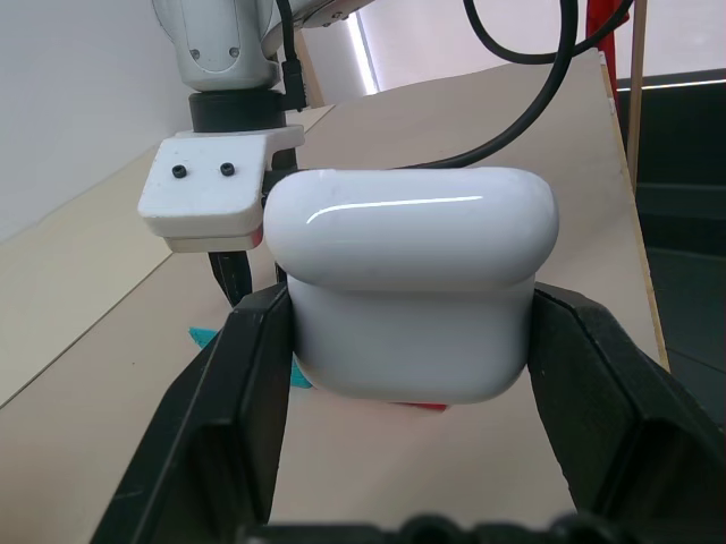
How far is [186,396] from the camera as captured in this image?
65mm

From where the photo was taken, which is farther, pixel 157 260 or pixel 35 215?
pixel 35 215

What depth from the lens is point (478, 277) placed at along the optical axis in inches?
2.90

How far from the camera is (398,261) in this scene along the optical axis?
2.90 inches

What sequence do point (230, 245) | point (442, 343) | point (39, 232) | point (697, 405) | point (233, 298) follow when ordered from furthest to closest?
point (39, 232) → point (233, 298) → point (230, 245) → point (442, 343) → point (697, 405)

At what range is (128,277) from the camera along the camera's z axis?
417 millimetres

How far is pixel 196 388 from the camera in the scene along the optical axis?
0.065 metres

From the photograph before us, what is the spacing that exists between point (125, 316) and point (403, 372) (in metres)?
0.337

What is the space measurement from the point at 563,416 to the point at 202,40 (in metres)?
0.215

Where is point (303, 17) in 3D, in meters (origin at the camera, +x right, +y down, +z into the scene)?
(-0.031, -0.130, 0.223)

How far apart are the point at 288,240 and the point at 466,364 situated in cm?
4.2

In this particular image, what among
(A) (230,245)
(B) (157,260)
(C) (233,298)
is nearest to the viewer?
(A) (230,245)

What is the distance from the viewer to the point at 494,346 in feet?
0.282

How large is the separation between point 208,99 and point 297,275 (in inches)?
6.97

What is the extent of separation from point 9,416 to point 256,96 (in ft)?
0.889

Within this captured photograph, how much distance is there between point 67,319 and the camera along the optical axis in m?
0.383

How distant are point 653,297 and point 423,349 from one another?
0.185 metres

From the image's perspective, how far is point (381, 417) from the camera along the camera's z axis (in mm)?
204

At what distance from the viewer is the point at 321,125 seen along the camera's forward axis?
2.202 ft

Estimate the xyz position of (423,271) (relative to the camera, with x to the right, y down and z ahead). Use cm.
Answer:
(1.0, 0.0, 7.4)

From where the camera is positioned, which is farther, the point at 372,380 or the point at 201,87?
the point at 201,87

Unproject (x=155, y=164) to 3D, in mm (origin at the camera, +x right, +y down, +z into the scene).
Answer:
(-89, -46, 187)

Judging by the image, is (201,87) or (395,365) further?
(201,87)
